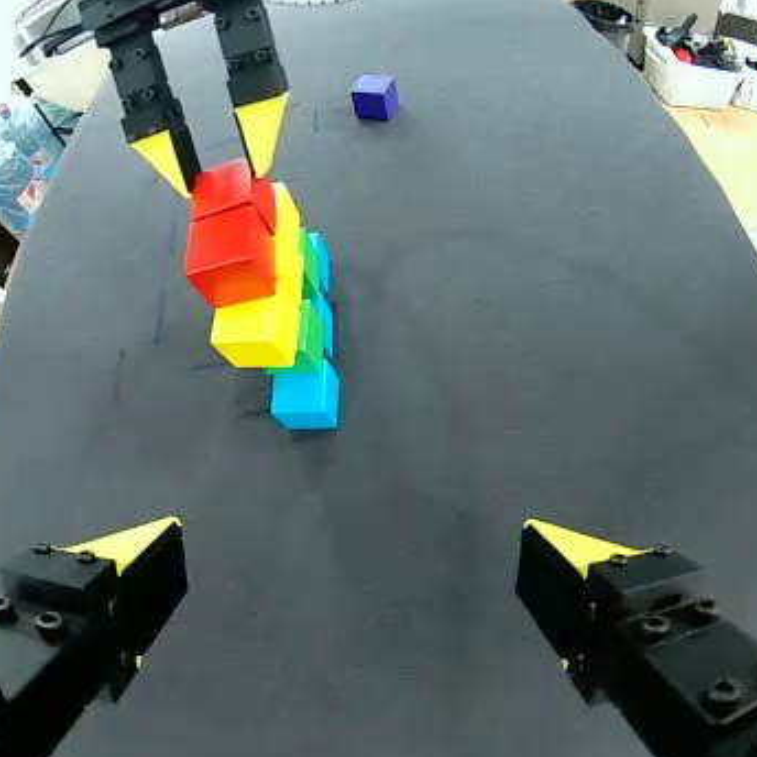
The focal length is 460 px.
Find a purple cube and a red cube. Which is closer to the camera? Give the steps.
Purple cube: pixel (375, 93), depth ≈ 34.2 cm
Red cube: pixel (227, 243), depth ≈ 18.1 cm
Comparison: 18.1 < 34.2
Answer: red cube
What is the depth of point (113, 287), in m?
0.35
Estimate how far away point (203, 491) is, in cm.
26.2
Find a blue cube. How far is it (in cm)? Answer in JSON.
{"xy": [306, 397], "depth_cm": 24.0}
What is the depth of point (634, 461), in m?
0.22
